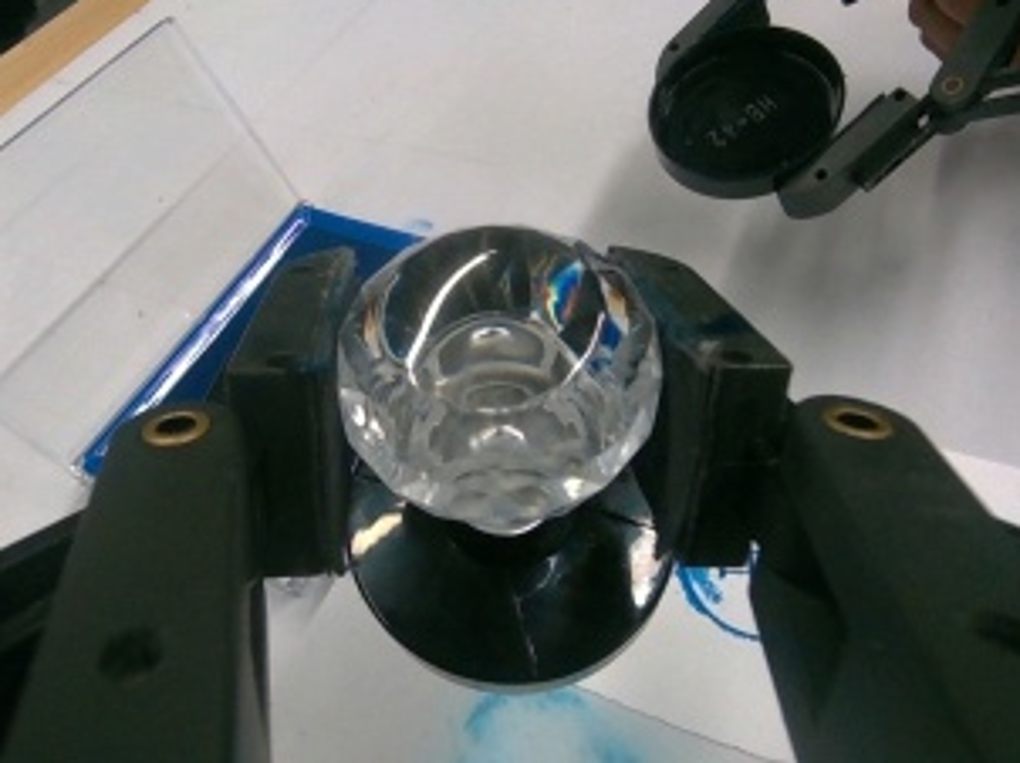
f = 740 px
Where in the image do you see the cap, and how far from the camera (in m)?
column 748, row 109, 0.214 m
